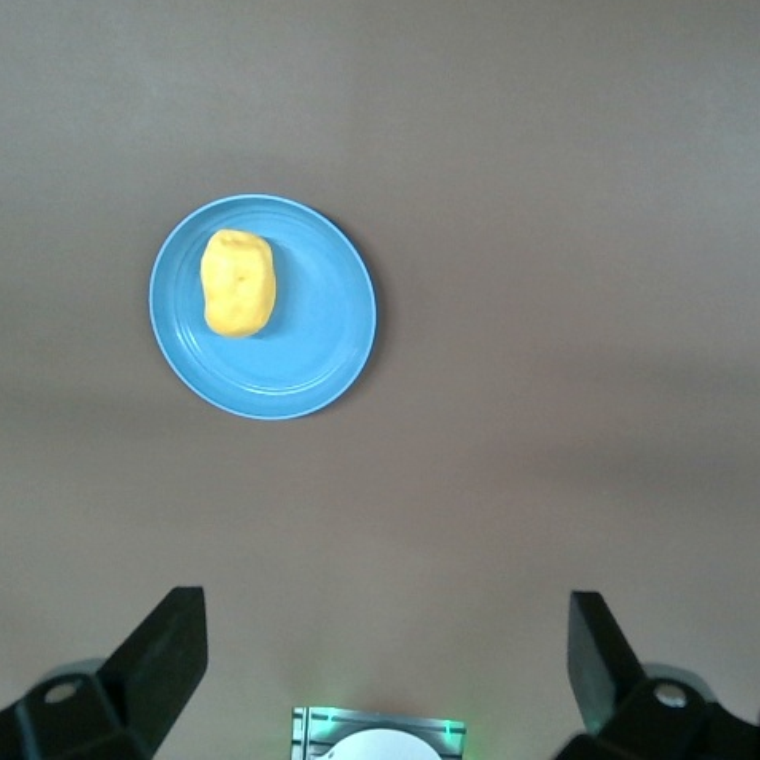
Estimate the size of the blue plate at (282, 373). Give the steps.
True size ~ 19.9 cm
Edges: (150, 306), (375, 306)
Size in the image = 375 - 150 = 225 px
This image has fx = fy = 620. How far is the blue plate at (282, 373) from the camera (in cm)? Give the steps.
Depth = focal length * true size / size in the image = 620 * 19.9 / 225 = 54.8 cm
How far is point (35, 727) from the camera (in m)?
0.098
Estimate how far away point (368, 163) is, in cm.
52.1
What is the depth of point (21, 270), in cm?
55.1
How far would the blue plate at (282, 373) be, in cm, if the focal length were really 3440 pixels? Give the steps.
Depth = focal length * true size / size in the image = 3440 * 19.9 / 225 = 304.2 cm
